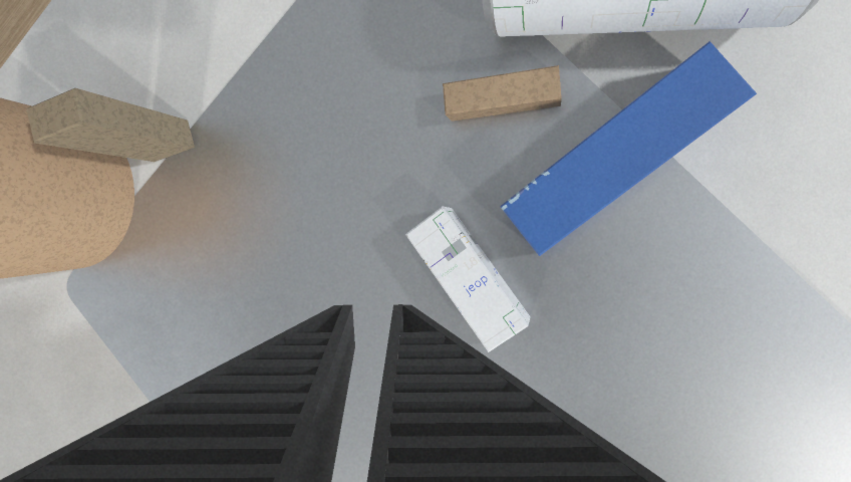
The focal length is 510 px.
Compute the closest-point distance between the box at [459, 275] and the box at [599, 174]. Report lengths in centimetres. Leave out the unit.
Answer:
2.2
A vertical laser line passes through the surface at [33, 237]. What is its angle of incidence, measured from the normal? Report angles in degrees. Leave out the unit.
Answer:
89
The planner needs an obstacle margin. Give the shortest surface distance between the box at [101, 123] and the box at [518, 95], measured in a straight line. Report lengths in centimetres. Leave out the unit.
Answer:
15.1
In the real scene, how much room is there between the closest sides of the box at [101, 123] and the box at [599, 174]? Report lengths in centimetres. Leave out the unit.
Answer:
18.3
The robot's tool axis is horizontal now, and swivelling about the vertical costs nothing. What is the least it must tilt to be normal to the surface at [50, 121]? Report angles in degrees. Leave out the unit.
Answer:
90
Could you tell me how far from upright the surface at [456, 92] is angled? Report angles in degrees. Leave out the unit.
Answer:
90
